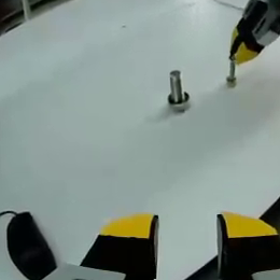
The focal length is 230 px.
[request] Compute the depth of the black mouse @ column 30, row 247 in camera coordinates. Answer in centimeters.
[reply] It's 26.5 cm away.
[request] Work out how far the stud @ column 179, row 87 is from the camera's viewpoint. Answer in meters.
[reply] The depth is 0.338 m.
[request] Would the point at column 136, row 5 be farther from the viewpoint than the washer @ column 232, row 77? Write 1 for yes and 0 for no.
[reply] 1
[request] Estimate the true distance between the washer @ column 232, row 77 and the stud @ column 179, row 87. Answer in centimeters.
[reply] ~11.5 cm
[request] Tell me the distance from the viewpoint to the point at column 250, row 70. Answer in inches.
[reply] Approximately 15.6 in.
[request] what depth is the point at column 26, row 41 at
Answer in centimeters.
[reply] 74.6 cm.
